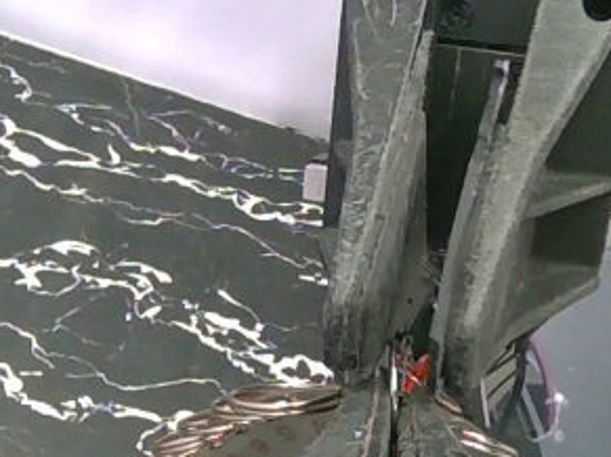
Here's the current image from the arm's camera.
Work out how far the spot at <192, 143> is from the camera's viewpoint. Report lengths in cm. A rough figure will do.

About 69 centimetres.

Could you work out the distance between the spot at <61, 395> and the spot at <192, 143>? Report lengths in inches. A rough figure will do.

About 11 inches.

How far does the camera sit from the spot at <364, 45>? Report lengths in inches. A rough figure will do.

About 6 inches.

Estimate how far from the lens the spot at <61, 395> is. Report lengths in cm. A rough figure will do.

About 47 centimetres.

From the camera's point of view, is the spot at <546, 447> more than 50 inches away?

No.

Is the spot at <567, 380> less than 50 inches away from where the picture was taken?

Yes.

